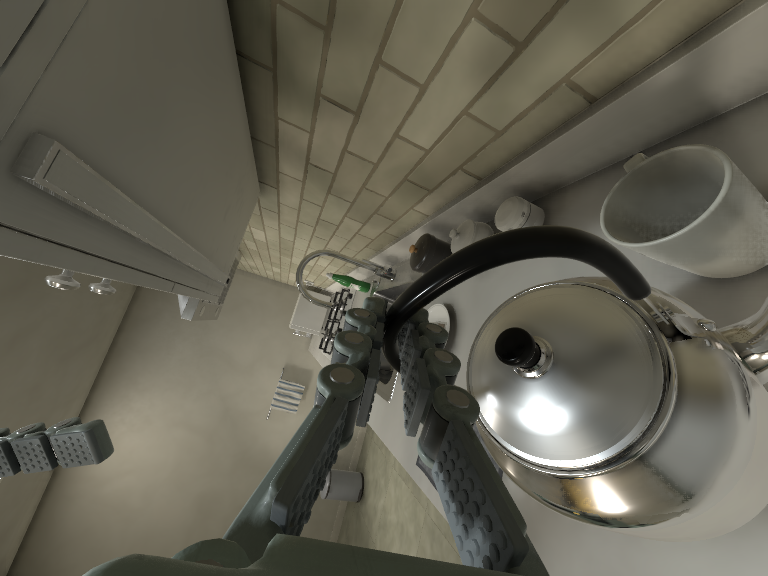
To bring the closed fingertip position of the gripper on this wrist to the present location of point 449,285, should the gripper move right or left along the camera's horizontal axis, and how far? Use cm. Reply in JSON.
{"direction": "right", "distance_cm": 2.3}

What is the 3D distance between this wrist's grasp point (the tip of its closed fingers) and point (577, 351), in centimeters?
9.5

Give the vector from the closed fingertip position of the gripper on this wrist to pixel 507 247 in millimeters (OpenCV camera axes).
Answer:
(42, -39, -41)

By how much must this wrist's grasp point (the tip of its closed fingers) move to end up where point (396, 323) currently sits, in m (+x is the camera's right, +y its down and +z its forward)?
(0.002, -0.007, -0.009)

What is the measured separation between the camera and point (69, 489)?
2.291m

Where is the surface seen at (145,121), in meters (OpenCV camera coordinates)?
(-0.231, -0.161, 0.275)

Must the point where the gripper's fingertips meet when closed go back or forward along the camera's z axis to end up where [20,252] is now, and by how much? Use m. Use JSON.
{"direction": "forward", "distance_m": 0.050}

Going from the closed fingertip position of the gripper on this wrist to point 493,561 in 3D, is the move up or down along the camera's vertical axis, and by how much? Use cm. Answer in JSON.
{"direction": "down", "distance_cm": 3.3}

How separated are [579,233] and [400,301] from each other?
77 millimetres

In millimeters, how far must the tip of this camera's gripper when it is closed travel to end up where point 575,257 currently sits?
86

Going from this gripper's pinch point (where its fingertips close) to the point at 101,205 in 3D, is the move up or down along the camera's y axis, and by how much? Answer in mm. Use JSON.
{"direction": "up", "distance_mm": 93}

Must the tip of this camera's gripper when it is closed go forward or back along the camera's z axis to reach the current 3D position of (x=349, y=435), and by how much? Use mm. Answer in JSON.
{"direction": "back", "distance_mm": 56}

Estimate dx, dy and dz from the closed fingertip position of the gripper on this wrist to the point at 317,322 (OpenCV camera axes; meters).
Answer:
(-0.585, 0.277, 2.332)

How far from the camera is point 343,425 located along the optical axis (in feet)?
0.264

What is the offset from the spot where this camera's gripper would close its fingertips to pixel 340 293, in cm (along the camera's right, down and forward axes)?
(-32.7, 1.7, 196.0)

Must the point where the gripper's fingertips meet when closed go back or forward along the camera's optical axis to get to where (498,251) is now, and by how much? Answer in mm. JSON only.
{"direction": "back", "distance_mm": 40}

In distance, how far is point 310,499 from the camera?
6.5 cm

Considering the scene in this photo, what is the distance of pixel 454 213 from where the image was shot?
65.0 cm
